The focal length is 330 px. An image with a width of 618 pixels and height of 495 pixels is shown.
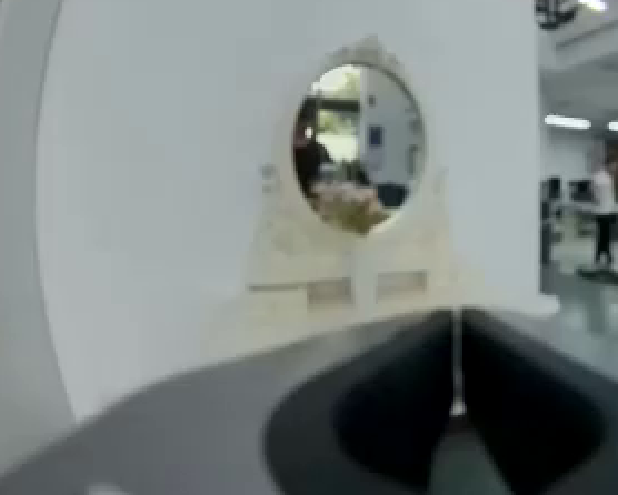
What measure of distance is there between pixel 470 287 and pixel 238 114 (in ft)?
3.039

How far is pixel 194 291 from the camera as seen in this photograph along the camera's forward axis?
1133mm

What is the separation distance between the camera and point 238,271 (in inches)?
44.69

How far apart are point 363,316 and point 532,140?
3.294 ft

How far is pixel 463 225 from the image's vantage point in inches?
45.78

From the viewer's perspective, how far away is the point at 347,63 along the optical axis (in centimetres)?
96.8

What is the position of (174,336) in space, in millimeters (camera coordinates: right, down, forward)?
(-428, 285, 1153)

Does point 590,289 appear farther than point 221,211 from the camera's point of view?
Yes

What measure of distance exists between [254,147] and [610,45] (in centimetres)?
334.2

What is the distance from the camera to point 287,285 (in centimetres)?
99.0

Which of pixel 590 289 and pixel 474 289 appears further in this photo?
pixel 590 289

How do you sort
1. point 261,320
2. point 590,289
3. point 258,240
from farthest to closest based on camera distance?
point 590,289 → point 258,240 → point 261,320

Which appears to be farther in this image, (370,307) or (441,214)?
(441,214)

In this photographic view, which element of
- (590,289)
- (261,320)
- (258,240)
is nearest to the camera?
(261,320)

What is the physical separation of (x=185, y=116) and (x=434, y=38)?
2.913 ft

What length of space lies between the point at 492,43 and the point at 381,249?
94.1 centimetres

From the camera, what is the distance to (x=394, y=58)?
0.964 meters

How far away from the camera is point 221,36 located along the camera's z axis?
960mm

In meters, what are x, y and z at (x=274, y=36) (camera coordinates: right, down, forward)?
(-0.152, -0.643, 0.968)

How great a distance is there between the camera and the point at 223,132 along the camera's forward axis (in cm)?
103.3

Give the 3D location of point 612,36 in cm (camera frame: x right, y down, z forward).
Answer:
(269.9, -187.4, 178.6)

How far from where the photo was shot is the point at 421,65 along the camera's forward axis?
1015 mm

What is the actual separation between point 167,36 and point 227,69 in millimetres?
222
